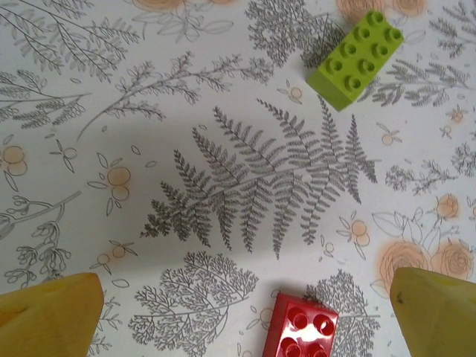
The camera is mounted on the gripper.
- If the green brick at (356, 59) were pushed farther away from the gripper in the camera view, which side of the gripper would it end up on, left or right?
a: left b: right
- b
- Suppose the green brick at (356, 59) moved straight down the image without any sideways drift. Would it end up in the right half of the frame?
a: yes b: no
- a
